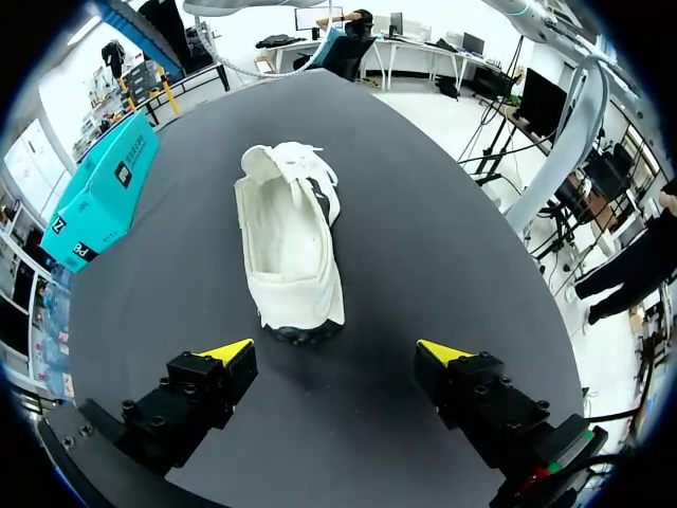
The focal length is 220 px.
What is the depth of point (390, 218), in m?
0.30
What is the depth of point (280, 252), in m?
0.19
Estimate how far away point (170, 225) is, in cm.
31.3
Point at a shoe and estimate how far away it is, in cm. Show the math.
Location: (287, 249)
Edges: (243, 248), (332, 239)
Size in the image = sqrt((332 - 243)**2 + (248 - 239)**2) = 89 px
Real size ~ 7.6 cm
Depth = focal length * real size / size in the image = 220 * 7.6 / 89 = 18.8 cm
